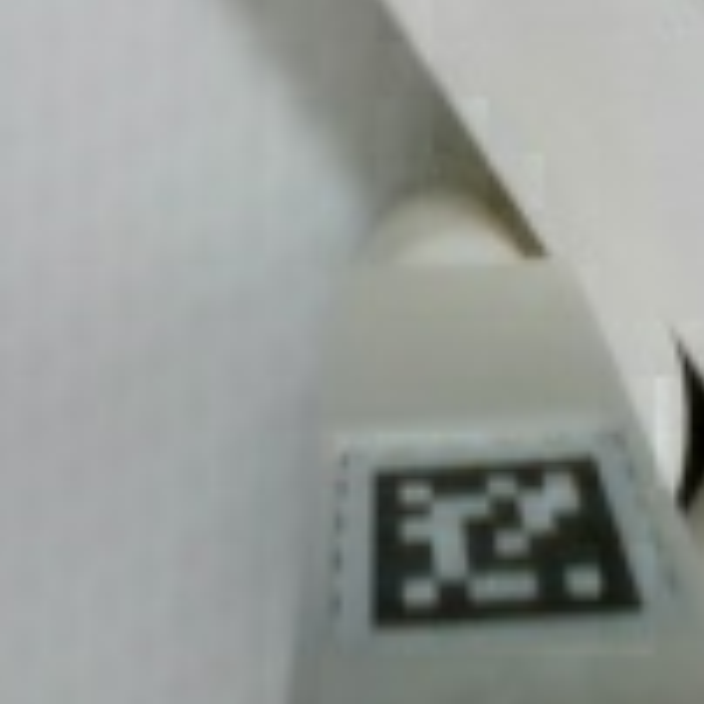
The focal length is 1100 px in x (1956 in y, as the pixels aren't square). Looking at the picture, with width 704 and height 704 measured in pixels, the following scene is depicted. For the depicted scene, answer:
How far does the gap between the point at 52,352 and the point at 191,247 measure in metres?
0.023

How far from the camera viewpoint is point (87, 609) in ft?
0.569

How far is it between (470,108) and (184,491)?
6.0cm

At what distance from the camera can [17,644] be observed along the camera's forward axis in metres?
0.174

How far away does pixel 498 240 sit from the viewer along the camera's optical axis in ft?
0.491

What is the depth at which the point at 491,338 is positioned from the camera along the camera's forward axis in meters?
0.116

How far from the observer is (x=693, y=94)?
0.136 m

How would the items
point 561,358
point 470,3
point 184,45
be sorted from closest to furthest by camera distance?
point 561,358
point 470,3
point 184,45

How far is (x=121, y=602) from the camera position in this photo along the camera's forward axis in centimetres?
17.3

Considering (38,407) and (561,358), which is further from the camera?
(38,407)

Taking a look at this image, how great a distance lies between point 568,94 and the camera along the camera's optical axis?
0.136 metres

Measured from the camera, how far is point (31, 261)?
16.7 cm

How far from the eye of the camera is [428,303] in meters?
0.125

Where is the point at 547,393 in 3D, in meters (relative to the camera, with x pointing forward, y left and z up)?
(0.106, -0.019, -0.002)

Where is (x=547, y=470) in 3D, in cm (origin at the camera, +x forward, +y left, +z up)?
(9.5, -1.7, -0.6)

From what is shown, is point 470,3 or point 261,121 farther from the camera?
point 261,121

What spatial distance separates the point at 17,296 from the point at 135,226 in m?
0.018

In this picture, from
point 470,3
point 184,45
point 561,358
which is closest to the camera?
point 561,358

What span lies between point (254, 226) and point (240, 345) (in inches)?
0.41

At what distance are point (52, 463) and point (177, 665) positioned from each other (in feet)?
0.084

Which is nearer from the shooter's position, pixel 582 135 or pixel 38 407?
pixel 582 135

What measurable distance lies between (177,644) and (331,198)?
46mm

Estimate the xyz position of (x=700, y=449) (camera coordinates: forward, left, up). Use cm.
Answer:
(16.8, -5.4, -0.9)
